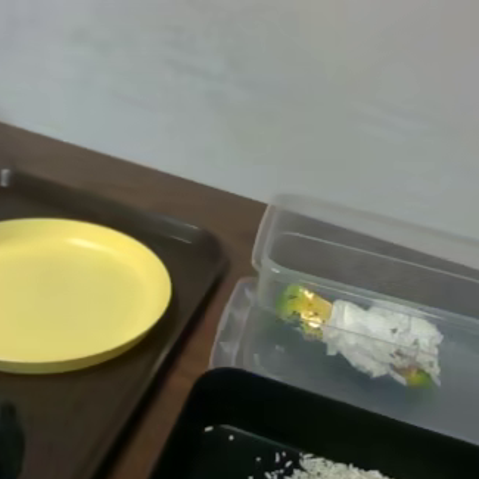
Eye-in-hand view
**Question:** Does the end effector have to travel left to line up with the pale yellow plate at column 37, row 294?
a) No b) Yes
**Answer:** b

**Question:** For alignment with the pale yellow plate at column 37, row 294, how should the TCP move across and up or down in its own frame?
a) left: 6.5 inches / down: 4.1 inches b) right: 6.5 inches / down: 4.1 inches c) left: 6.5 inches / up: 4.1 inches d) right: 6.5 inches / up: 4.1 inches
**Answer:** a

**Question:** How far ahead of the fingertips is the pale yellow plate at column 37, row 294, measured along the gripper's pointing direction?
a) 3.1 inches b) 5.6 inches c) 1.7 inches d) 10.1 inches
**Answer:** d

